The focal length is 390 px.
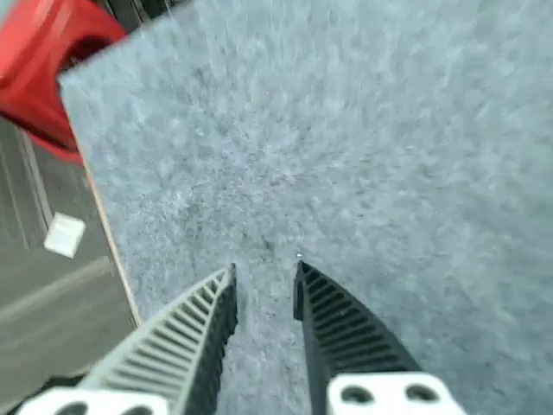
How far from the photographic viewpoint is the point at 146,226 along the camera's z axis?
22.6 cm

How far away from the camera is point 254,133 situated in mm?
220

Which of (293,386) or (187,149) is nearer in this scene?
(293,386)

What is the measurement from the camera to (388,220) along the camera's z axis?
19.3 cm

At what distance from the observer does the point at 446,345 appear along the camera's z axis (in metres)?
0.177

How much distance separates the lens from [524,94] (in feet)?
0.611

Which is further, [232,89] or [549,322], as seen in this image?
[232,89]

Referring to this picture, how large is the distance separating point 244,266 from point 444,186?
4.26 inches

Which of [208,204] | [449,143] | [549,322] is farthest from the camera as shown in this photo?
[208,204]

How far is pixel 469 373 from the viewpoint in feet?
0.567

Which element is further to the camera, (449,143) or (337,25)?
(337,25)

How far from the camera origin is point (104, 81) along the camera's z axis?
253mm

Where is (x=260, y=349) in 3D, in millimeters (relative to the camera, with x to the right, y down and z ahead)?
(-7, 72, 199)

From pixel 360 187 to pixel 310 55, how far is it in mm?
82

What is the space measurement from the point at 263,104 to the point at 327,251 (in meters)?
0.091

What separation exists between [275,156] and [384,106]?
6.3cm

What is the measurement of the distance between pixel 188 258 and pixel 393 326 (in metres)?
0.112

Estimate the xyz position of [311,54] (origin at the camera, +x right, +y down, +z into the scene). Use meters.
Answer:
(0.020, -0.087, 0.221)

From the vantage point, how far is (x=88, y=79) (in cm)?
25.6

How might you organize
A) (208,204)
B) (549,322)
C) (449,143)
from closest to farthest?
(549,322) < (449,143) < (208,204)

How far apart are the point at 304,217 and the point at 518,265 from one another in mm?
100

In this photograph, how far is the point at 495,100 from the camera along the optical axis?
190mm

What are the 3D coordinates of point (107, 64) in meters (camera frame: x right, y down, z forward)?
(-0.109, -0.093, 0.255)
